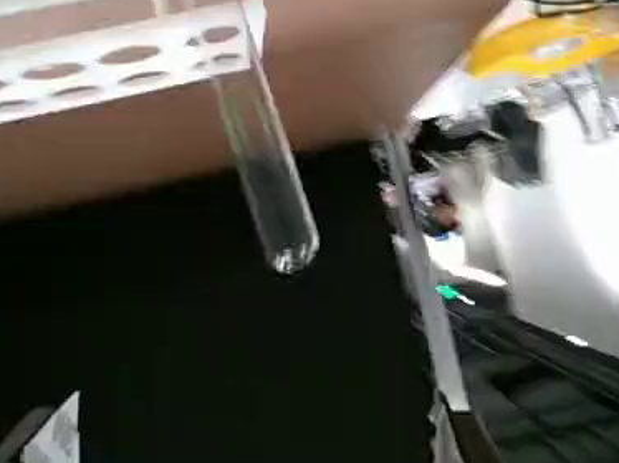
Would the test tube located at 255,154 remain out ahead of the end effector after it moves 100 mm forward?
no

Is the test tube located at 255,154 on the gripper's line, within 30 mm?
no

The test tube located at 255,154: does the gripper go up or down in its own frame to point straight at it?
up

